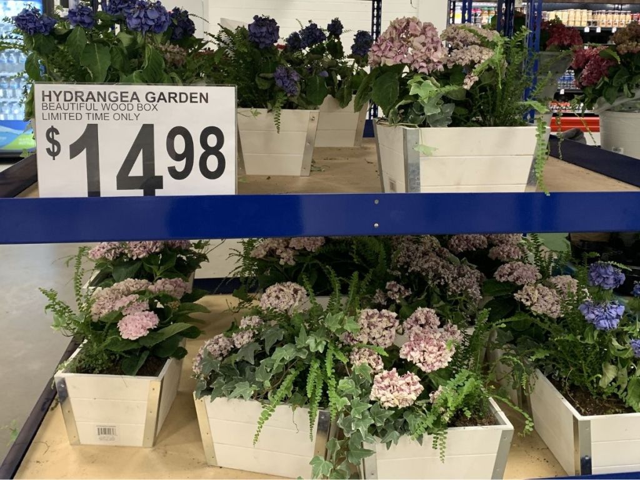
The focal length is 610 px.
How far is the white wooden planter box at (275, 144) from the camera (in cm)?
119.9
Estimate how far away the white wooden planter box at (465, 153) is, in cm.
98.5
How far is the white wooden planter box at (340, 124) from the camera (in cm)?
159.5
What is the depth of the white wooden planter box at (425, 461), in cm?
113.5
